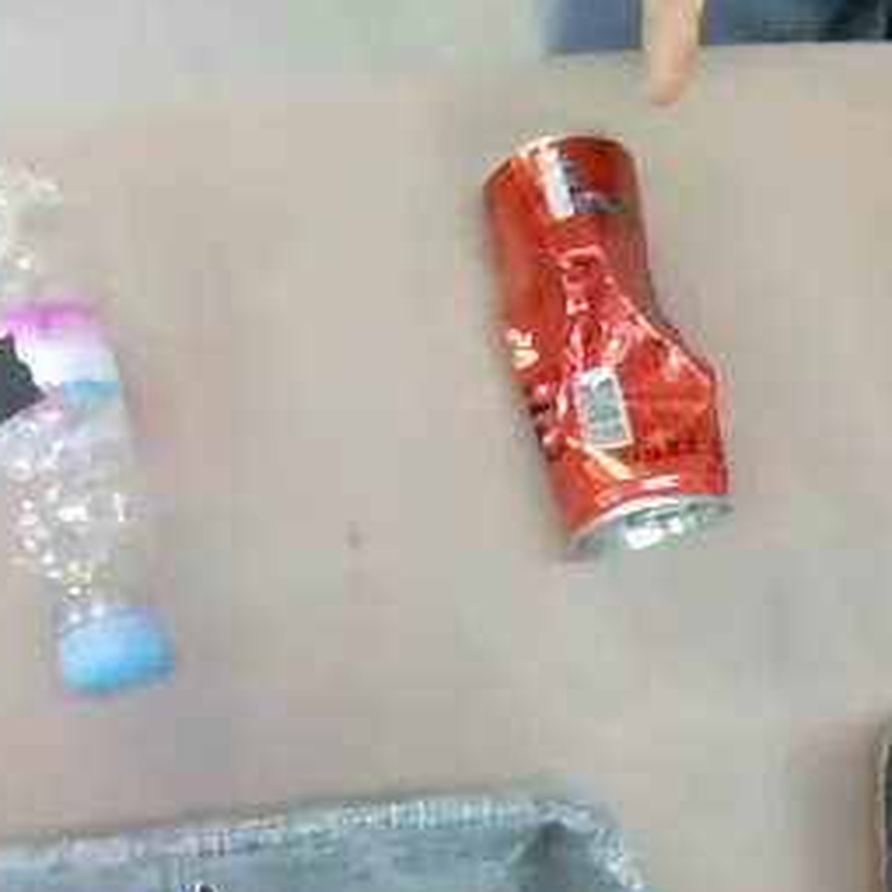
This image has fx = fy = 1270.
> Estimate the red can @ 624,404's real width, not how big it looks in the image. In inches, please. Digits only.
2.0
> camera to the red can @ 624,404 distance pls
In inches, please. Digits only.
14.6
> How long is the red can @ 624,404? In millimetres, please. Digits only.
133
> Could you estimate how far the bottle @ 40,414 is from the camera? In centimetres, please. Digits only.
35.2
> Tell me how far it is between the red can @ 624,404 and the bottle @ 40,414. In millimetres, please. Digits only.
173
